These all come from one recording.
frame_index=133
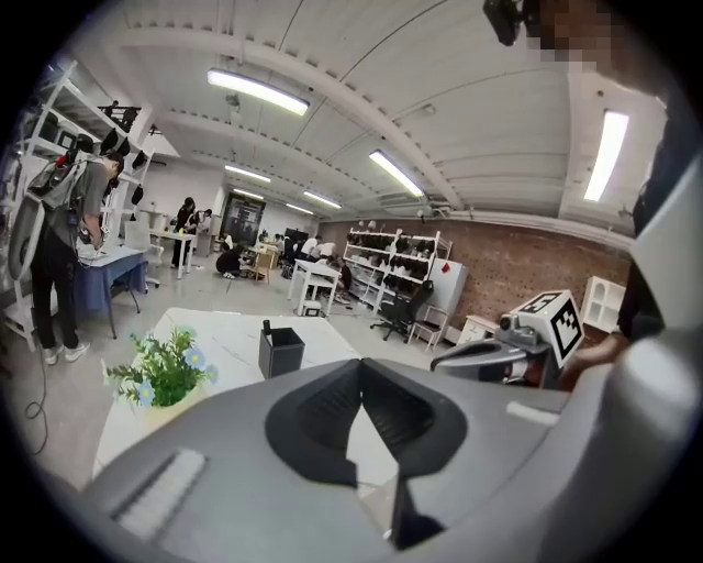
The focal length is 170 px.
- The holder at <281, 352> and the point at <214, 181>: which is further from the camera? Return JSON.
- {"estimate": "point at <214, 181>"}
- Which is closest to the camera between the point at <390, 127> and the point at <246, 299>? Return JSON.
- {"estimate": "point at <390, 127>"}
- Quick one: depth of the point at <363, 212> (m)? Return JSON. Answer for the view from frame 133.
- {"estimate_m": 5.38}
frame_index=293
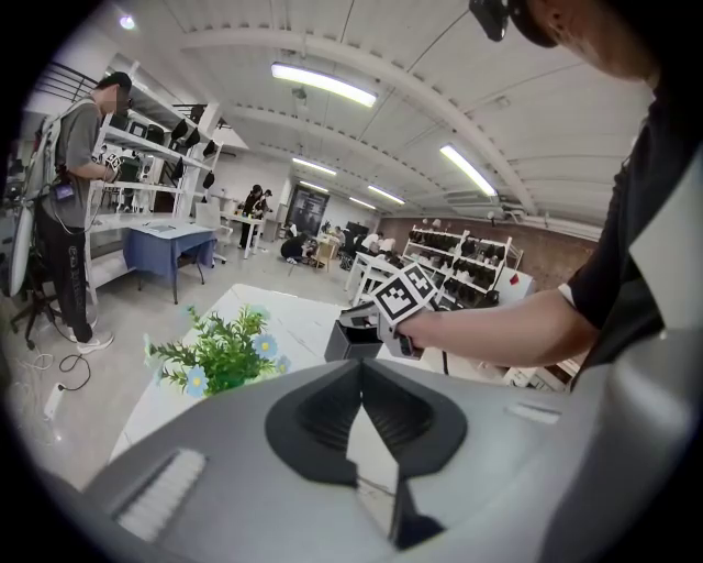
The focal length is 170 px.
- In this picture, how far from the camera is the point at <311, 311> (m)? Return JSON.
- {"estimate_m": 0.60}
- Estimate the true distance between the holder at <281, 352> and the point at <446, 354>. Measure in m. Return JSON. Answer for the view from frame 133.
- {"estimate_m": 0.33}
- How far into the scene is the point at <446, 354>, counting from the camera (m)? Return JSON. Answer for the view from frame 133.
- {"estimate_m": 0.18}
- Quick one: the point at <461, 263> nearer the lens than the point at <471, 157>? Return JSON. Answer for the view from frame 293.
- {"estimate": false}
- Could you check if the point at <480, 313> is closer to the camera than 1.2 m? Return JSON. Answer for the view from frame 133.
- {"estimate": false}
